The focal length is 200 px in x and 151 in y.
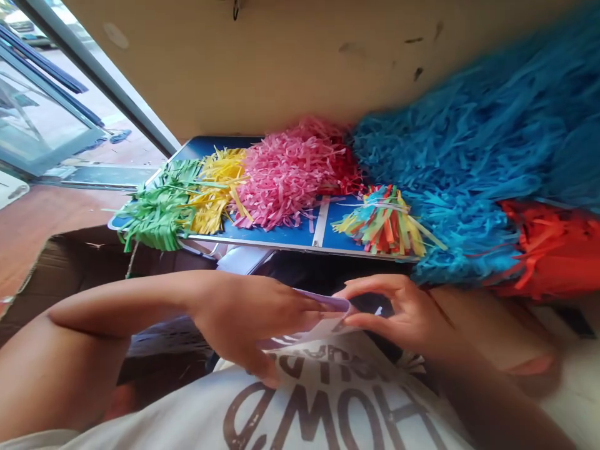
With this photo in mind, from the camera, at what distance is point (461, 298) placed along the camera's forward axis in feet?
1.844

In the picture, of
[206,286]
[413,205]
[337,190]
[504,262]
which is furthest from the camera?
[337,190]

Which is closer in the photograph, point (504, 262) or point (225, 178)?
point (504, 262)

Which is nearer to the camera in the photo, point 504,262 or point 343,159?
point 504,262

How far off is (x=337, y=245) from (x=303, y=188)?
0.213m

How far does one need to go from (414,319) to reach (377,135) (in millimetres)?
602

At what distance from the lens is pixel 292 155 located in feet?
1.841

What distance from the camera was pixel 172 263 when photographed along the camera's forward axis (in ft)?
2.337

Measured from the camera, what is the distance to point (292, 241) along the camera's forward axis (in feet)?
1.532

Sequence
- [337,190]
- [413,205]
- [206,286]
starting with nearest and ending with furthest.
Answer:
[206,286] → [413,205] → [337,190]

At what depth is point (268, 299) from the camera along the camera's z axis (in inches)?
6.84

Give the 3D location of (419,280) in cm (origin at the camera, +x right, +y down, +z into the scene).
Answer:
(28.4, 17.6, 46.9)

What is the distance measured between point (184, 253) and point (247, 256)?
0.269 m

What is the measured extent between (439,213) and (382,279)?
0.360m

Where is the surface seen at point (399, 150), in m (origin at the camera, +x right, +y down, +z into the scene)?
(0.274, -0.272, 0.542)

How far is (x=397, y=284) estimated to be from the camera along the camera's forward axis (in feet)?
0.604

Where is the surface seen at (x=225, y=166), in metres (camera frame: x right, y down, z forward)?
(-0.229, -0.237, 0.606)

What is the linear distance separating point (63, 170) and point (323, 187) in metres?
2.109

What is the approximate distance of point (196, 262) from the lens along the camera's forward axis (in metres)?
0.864

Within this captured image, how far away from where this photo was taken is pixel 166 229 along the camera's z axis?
50.9 cm

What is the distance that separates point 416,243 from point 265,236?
332mm

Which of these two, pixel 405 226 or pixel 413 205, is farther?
pixel 413 205

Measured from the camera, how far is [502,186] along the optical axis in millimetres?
406
